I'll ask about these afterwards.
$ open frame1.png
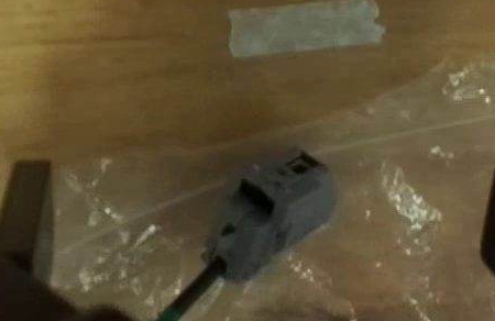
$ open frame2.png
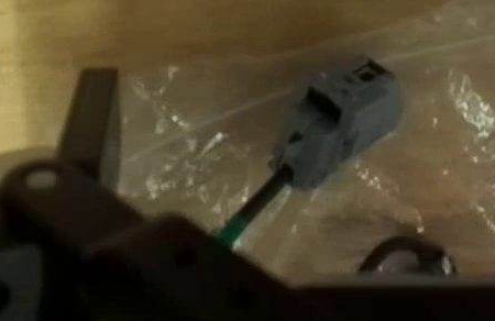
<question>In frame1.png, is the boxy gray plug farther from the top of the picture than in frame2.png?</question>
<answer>yes</answer>
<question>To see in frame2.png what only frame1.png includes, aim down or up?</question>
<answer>up</answer>
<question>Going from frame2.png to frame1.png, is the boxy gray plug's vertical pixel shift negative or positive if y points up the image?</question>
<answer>negative</answer>
